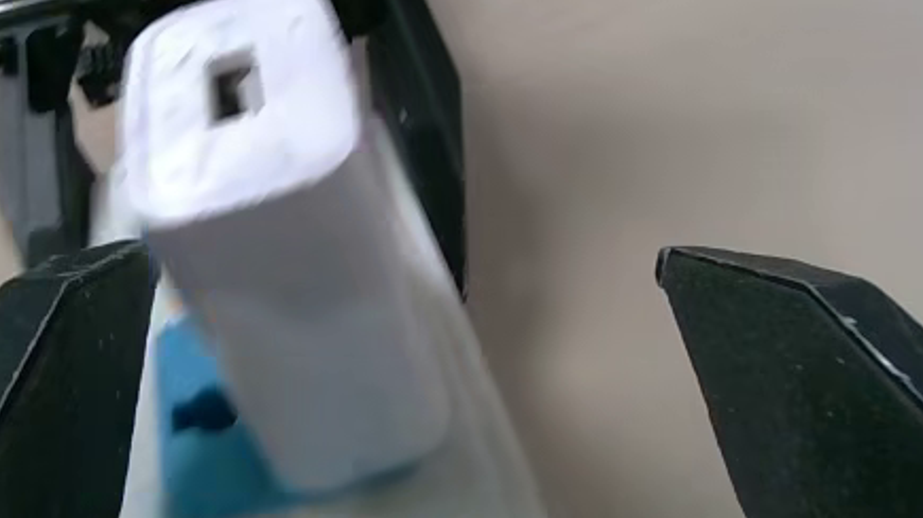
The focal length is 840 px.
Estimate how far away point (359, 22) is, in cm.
19.0
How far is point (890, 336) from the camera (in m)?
0.069
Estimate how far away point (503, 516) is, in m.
0.112
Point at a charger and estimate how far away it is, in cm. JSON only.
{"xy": [279, 230], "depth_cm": 9.4}
